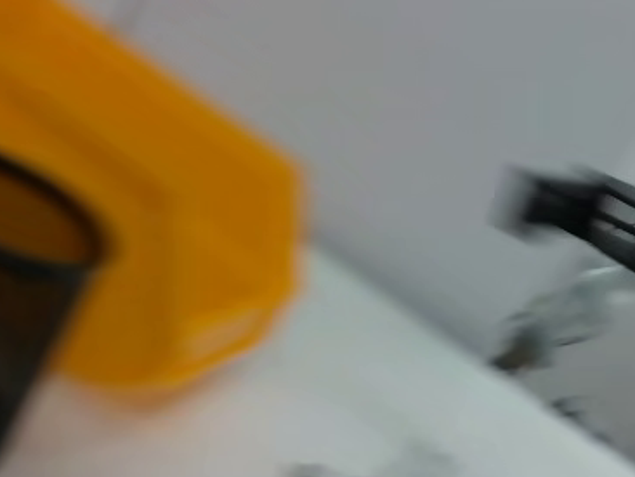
> Determine whether the spot at (210, 337) is located at a distance greater than 20 cm from the camera.
Yep.
> Guess how far the spot at (493, 339) is from the lens.
Roughly 88.5 cm.
> How far is the spot at (464, 212) from where the picture was taken?
Roughly 86.2 cm.
> Is the spot at (628, 434) nearer to the point the photo was taken from than the spot at (337, 124)?
Nope.
> Pick the farther one: the spot at (98, 257) or the spot at (620, 415).
The spot at (620, 415).
> Work out how far the spot at (337, 124) is from the spot at (628, 434).
Roughly 160.9 cm.
